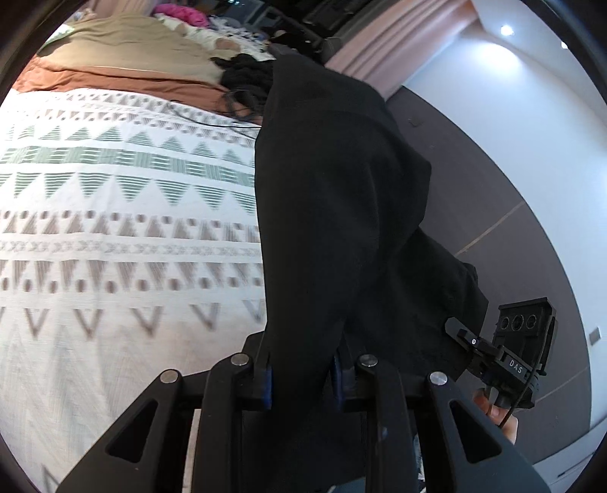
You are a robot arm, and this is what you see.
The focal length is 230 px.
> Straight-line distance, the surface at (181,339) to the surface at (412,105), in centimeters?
It's about 218.1 centimeters.
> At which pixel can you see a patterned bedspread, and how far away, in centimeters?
(114,235), 26.2 centimeters
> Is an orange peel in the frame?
no
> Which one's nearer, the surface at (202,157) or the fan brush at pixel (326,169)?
I don't see any fan brush in this image.
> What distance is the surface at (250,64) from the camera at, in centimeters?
It's 67.2 centimeters away.
